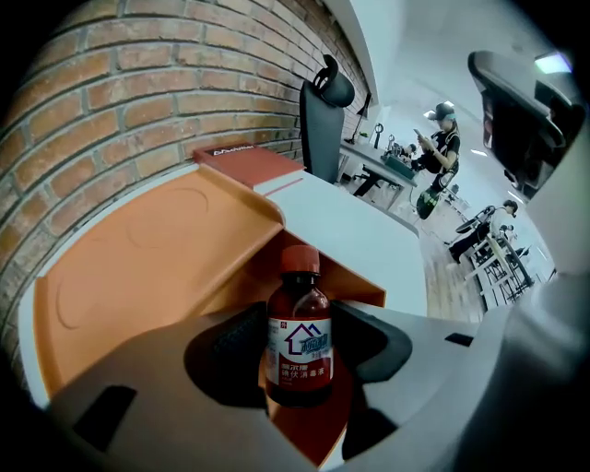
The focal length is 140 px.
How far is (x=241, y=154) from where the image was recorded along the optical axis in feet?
0.956

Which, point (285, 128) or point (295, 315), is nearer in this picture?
point (295, 315)

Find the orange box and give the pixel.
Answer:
(138, 249)

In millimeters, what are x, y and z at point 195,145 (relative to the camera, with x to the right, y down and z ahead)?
(-258, -231, 273)

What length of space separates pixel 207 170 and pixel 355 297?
212 mm

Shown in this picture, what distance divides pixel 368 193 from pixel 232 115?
92.15 inches

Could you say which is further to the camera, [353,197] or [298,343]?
[353,197]

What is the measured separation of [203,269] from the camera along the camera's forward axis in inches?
3.02

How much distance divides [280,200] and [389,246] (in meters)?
0.230

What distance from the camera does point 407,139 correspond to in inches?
97.00

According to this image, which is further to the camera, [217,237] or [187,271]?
[217,237]

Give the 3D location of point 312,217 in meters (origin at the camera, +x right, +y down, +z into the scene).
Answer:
(0.028, -0.032, 0.246)

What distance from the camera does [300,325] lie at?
68 mm

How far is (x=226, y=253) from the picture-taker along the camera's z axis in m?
0.087

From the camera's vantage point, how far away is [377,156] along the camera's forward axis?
3.533ft

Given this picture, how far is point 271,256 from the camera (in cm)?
14.8

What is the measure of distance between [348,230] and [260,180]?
0.180 m

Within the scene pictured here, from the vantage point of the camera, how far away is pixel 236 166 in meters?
0.245

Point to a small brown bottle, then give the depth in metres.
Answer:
[298,336], 0.068 metres
